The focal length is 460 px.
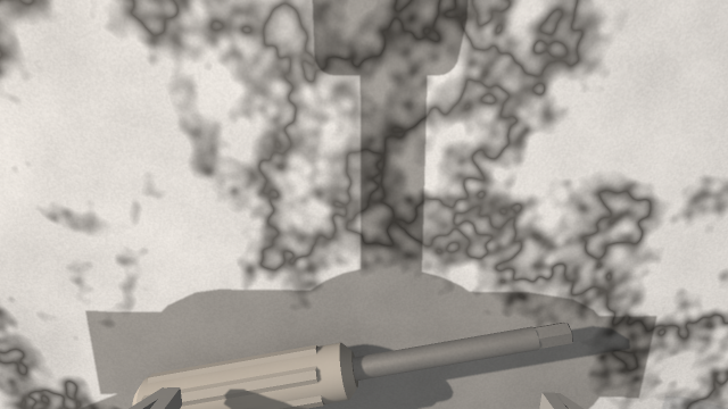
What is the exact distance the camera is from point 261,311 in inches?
5.61

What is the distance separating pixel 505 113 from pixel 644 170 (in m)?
0.04

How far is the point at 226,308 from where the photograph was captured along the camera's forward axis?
14.2 cm

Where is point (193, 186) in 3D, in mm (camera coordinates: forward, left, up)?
(131, 49, 5)

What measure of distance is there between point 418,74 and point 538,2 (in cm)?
3.5

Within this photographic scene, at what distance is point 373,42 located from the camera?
0.394 ft

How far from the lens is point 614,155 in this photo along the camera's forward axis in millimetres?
129

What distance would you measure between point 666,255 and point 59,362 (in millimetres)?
193

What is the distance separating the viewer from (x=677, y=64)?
0.401ft

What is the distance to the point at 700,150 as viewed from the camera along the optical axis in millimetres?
129

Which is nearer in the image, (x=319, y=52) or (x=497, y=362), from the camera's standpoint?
(x=319, y=52)

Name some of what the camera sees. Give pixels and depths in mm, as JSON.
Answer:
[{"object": "screwdriver", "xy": [331, 370], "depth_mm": 131}]

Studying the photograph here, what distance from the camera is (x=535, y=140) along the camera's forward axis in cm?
12.8

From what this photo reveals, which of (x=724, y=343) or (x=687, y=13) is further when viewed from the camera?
(x=724, y=343)

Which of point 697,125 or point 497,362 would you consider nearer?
point 697,125

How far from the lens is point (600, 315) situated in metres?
0.14

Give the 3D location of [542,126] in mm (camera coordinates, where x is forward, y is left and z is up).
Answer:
(127, -49, 22)

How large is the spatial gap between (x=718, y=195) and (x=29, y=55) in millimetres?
196
